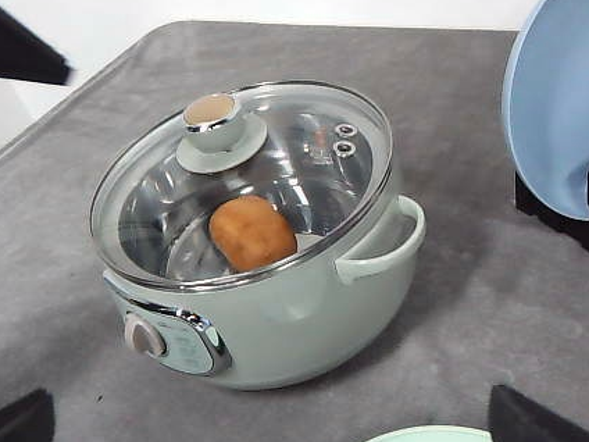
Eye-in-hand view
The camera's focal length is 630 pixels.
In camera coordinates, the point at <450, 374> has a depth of 463 mm.
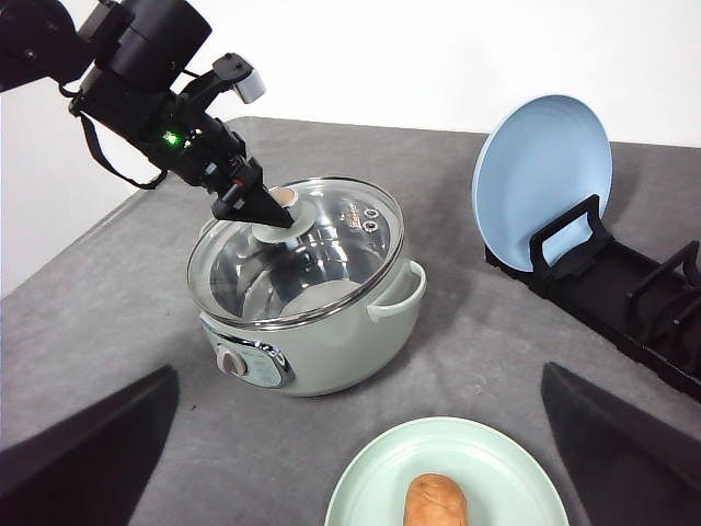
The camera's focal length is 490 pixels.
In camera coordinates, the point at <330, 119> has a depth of 1036 mm.
